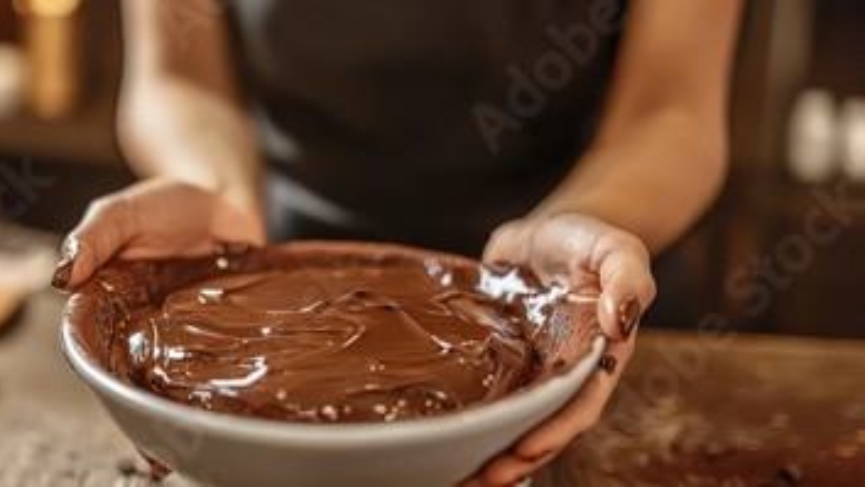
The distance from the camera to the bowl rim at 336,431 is 90.8 cm.
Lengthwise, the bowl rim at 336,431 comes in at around 23.5 cm.
